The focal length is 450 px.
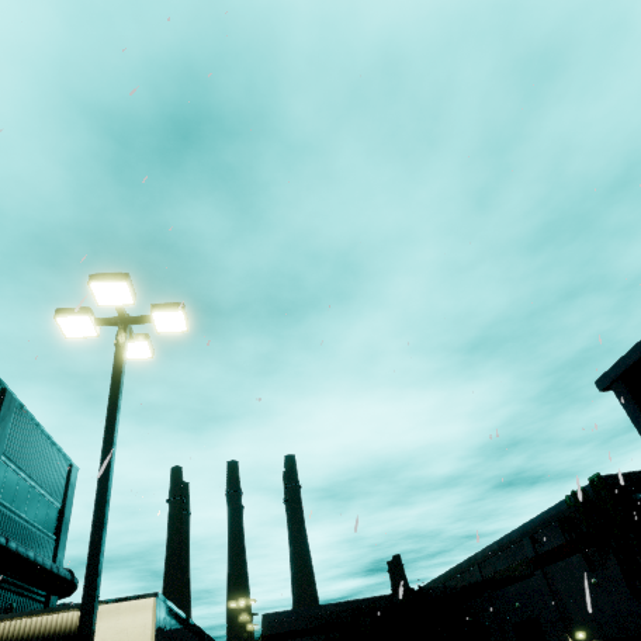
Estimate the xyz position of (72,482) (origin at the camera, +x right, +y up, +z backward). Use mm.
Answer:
(-13799, -9148, -24136)

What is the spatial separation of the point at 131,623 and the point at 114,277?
601cm

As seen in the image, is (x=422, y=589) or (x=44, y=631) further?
(x=422, y=589)

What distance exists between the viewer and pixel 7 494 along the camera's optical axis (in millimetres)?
18204

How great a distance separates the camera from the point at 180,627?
10.7m

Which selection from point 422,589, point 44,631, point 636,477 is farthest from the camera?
point 422,589

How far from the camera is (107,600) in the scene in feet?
24.0

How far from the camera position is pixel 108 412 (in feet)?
25.3

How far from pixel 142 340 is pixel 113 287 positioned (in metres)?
1.63

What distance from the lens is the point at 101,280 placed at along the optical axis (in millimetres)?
8170

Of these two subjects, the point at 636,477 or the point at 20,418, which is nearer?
the point at 20,418

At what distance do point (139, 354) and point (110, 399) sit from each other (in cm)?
216

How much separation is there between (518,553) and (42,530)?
36.3 m

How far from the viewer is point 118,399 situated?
7.89 metres

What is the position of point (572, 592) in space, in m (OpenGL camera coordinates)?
(18.21, -19.82, -31.24)

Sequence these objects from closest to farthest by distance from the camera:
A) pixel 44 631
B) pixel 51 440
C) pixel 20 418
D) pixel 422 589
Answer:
pixel 44 631 → pixel 20 418 → pixel 51 440 → pixel 422 589

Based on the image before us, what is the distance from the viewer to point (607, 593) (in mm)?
28122

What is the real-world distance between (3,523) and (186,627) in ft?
36.5

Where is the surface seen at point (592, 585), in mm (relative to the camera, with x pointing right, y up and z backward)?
(18449, -18150, -29417)

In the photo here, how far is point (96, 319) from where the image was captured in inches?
355

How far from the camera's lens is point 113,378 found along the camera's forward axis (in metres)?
8.14

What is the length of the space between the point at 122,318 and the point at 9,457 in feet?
47.3
